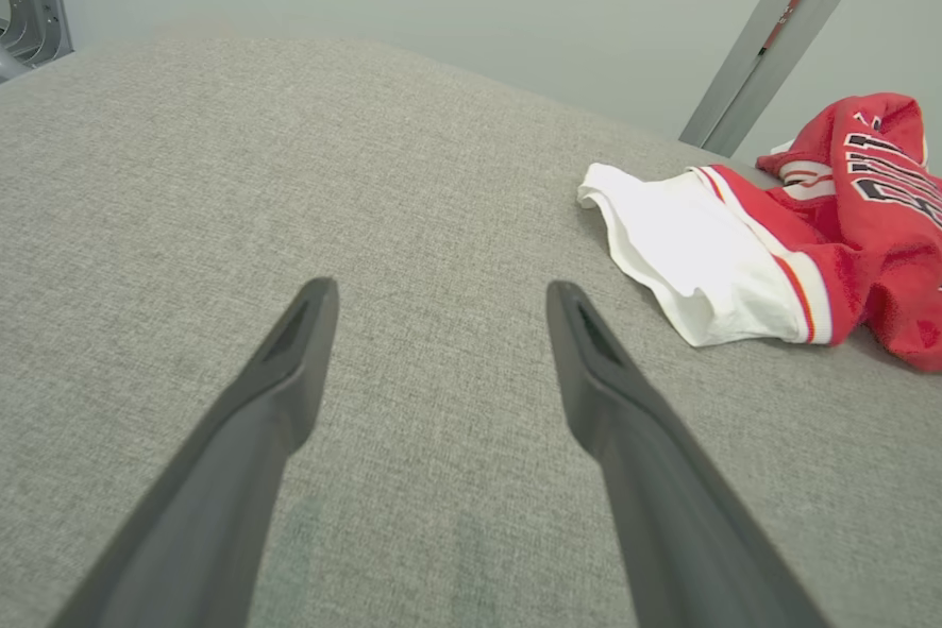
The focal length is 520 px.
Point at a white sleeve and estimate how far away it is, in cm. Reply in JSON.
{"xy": [687, 251], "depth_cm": 23.8}
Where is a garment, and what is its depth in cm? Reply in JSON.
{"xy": [872, 245], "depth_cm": 22.3}
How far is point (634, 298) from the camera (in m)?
0.23
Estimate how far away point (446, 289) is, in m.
0.21
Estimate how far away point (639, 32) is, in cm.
62.5
